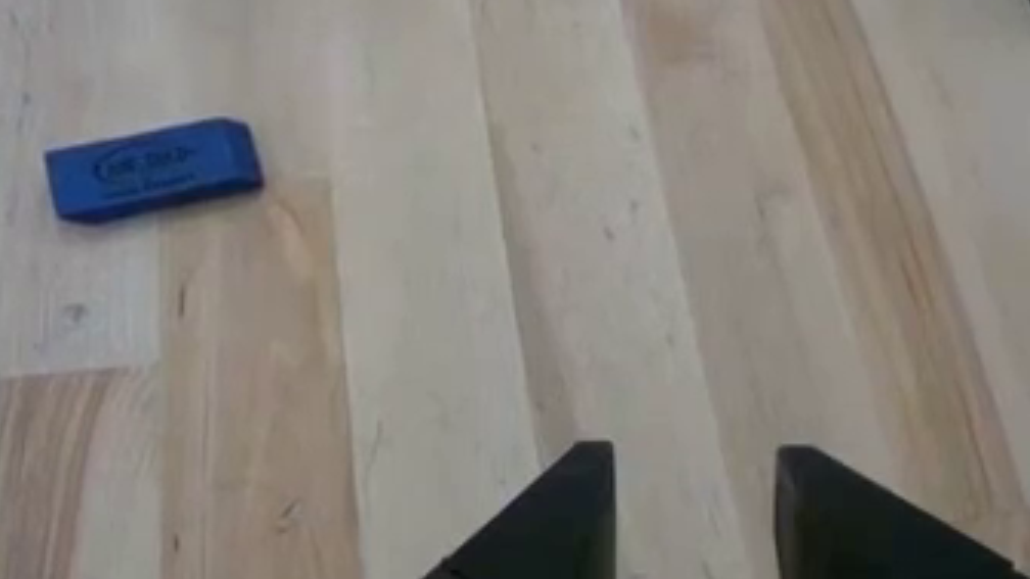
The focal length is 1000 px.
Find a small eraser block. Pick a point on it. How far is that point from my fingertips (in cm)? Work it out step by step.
Where the fingertips would meet: pixel (697, 485), depth ≈ 11.0 cm
Small eraser block: pixel (164, 166), depth ≈ 24.9 cm
Forward = object depth - fingertip depth = 24.9 - 11.0 = 13.9 cm
Right of the fingertips ≈ -12.1 cm
Down from the fingertips ≈ -5.6 cm
Distance = √(forward² + right² + down²) = √(13.9² + (-12.1)² + (-5.6)²) = 19.3 cm
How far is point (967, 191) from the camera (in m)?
0.29
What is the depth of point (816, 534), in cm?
8.8
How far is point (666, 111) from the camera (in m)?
0.29
